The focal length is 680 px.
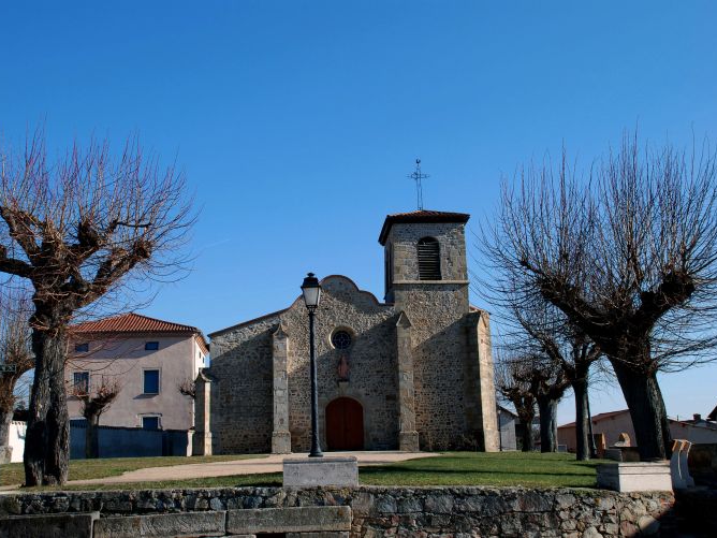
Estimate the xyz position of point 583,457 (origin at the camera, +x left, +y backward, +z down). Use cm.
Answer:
(-721, -2199, 606)

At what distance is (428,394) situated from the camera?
1152 inches

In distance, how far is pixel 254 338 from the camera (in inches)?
1157

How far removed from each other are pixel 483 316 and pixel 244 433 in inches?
457

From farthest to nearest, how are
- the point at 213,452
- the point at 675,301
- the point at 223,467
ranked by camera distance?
the point at 213,452
the point at 223,467
the point at 675,301

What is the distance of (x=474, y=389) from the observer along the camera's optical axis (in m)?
28.8

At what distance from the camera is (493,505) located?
10.7 metres

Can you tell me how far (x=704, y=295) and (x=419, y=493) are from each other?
772 centimetres

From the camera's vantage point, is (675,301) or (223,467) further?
(223,467)

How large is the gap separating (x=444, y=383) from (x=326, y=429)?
5.41m

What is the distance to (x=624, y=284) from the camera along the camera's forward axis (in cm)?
1422

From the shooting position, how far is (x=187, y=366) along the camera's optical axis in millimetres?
38156

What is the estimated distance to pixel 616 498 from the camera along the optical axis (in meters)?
11.2

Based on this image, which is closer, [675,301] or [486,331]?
[675,301]

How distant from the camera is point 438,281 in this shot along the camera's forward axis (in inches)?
1195

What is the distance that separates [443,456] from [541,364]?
4800mm

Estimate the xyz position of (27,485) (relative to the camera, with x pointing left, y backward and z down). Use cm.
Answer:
(558, -1133, 365)

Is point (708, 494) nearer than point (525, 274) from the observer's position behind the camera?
Yes

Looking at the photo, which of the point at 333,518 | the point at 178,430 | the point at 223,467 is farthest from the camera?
the point at 178,430

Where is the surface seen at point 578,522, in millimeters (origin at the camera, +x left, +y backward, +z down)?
(-3500, -10937, 4043)

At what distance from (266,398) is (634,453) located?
14.8m

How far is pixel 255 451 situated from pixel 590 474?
17084mm

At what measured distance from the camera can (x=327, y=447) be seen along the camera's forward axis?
95.4 feet
